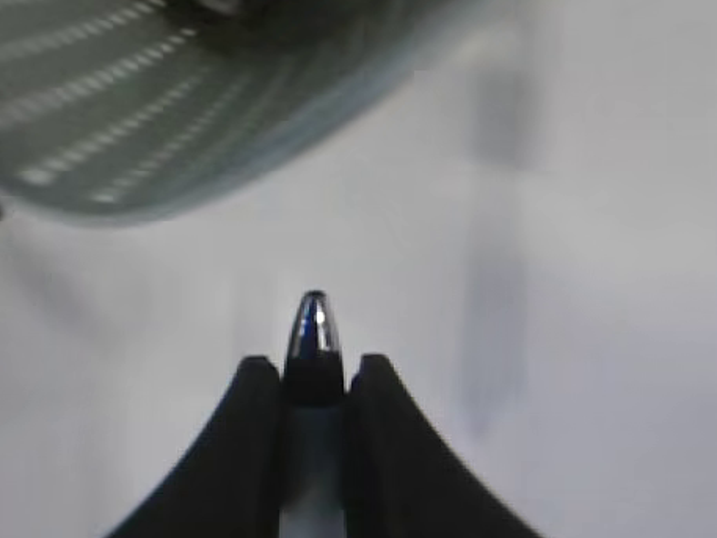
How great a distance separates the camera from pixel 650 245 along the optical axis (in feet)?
0.636

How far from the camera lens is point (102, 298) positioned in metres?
0.243

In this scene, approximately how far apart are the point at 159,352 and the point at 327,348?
0.485 ft

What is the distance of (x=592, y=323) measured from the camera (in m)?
0.205

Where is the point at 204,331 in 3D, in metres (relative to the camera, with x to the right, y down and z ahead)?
(-0.047, 0.019, 0.237)

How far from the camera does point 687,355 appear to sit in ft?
0.663

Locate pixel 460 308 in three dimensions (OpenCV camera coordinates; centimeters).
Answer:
(2.8, 1.1, 21.3)

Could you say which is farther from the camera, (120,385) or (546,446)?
(120,385)

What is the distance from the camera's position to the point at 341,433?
0.353 feet

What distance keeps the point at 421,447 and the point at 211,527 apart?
2.7 cm

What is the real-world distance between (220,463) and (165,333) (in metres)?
0.161

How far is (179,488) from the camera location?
0.270 feet

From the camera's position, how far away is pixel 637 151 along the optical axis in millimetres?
186

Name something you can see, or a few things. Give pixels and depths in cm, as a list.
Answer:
- pen [311,403]: 10.6 cm

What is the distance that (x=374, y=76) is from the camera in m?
0.190

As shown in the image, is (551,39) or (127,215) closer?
(127,215)

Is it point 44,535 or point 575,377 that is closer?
point 575,377
